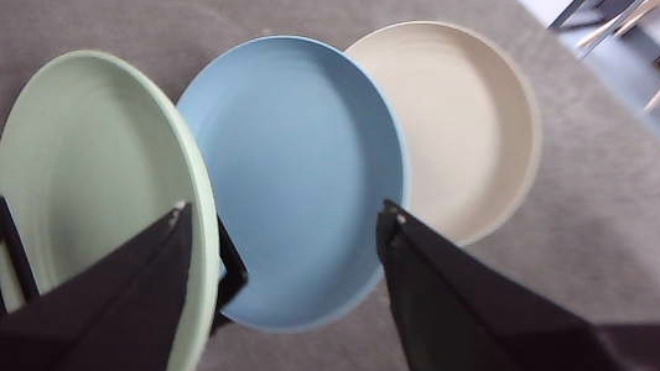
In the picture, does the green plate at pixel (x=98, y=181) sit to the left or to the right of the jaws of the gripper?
left

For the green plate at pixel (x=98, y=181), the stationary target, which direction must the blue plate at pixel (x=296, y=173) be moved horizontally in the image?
left

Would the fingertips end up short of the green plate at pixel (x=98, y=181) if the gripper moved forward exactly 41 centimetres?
no

